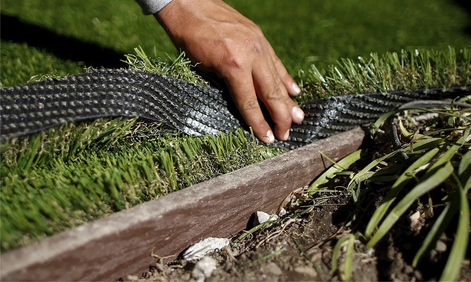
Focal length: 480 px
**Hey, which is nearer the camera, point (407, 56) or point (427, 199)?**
Point (427, 199).

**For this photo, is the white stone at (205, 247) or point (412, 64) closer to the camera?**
The white stone at (205, 247).

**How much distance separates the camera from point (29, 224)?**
0.413 m.

